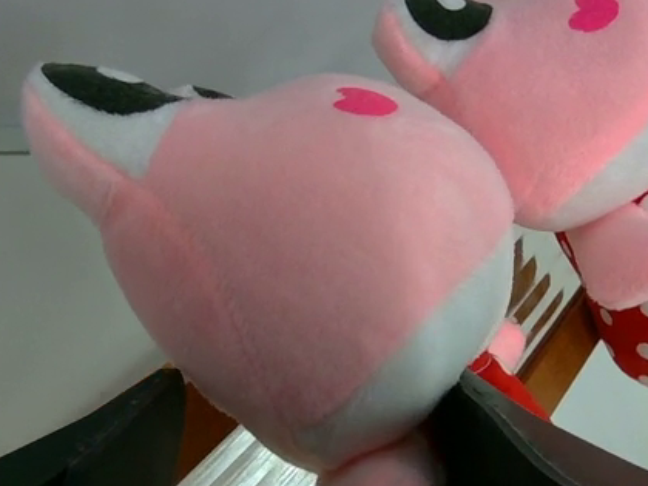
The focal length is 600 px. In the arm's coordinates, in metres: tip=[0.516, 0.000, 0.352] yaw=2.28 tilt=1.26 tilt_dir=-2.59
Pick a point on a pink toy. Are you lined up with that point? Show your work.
Pink toy: at (580, 62)
Where the gripper would land if lowered straight down: (309, 384)
Gap right in the picture ≈ 0.068 m
Gap up in the picture ≈ 0.093 m
Picture right, in the arm's axes = (cos(yaw), sin(yaw)) = (cos(2.28), sin(2.28)) = (-0.651, 0.759)
Picture up, in the arm's axes = (-sin(yaw), cos(yaw)) = (-0.759, -0.651)
Move = gap right × picture right + gap up × picture up = 0.068 × (-0.651, 0.759) + 0.093 × (-0.759, -0.651) = (-0.115, -0.009) m
Goal = tip + move = (0.516, 0.000) + (-0.115, -0.009) = (0.401, -0.009) m
Distance to move = √((-0.115)² + (-0.009)²) = 0.115 m
Lined up (within 0.02 m)? 0.115 ≥ 0.02, so no
